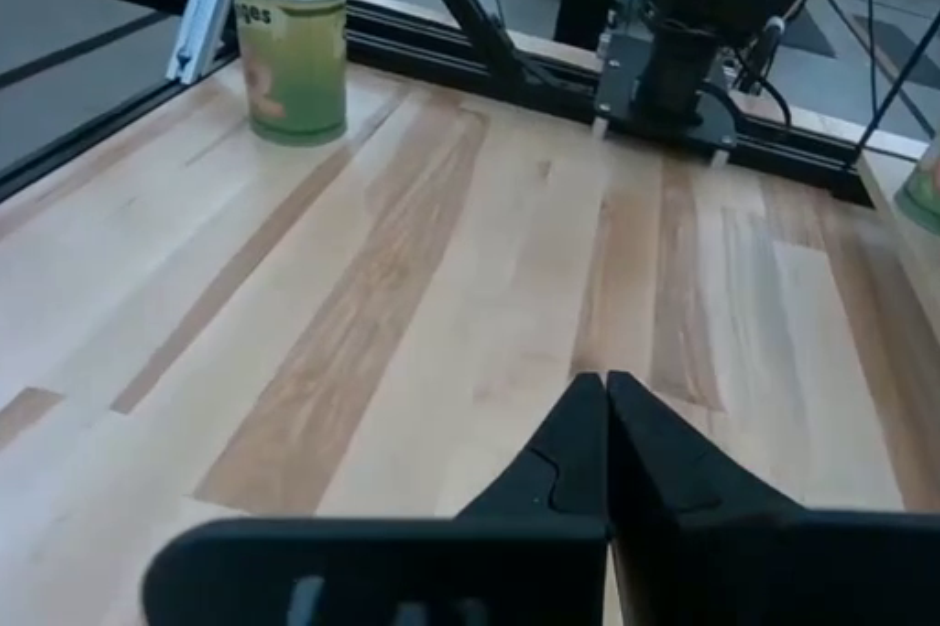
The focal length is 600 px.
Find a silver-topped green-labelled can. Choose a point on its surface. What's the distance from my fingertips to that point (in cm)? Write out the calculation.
Where the fingertips would meet: pixel (595, 402), depth: about 10.9 cm
Silver-topped green-labelled can: pixel (288, 2), depth: about 35.3 cm
Forward = object depth - fingertip depth = 35.3 - 10.9 = 24.4 cm
Right of the fingertips: about -15.9 cm
Down from the fingertips: about -19.7 cm
Straight-line distance = sqrt(forward^2 + right^2 + down^2) = sqrt(24.4^2 + (-15.9)^2 + (-19.7)^2) = 35.2 cm
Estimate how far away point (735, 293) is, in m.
0.393
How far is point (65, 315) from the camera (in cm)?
27.9
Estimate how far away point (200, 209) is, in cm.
35.4
